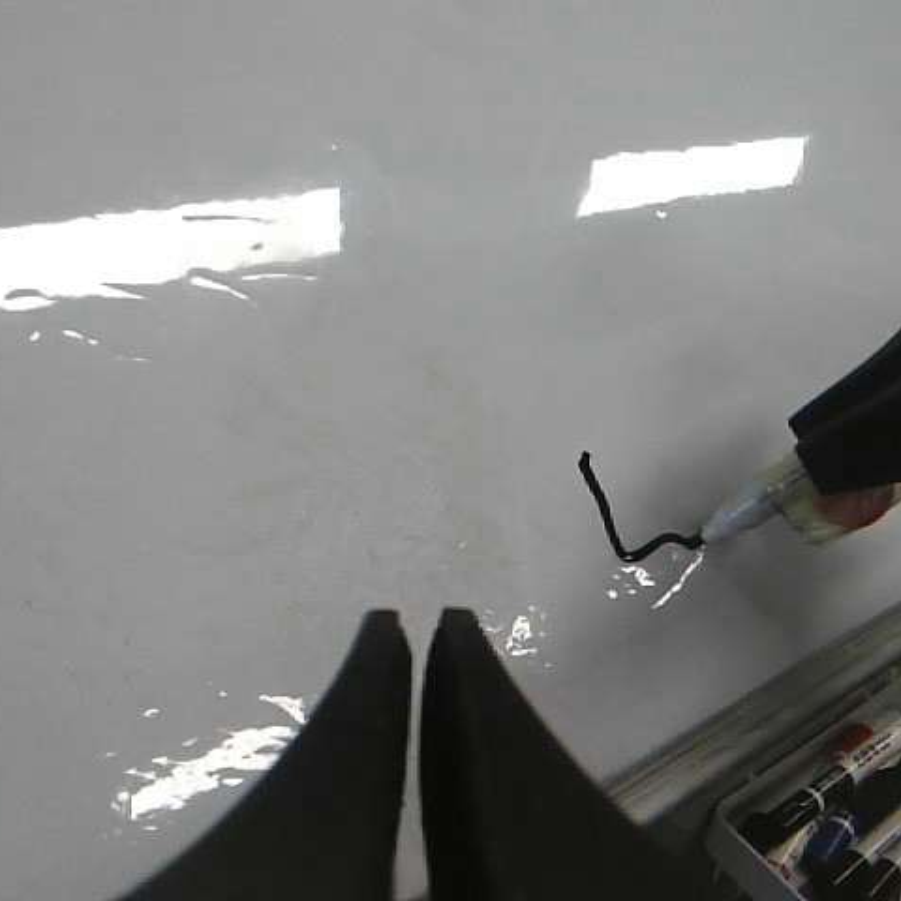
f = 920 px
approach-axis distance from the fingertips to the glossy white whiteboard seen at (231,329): 7.3 inches
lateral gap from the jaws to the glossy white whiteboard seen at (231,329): 2.3 inches left
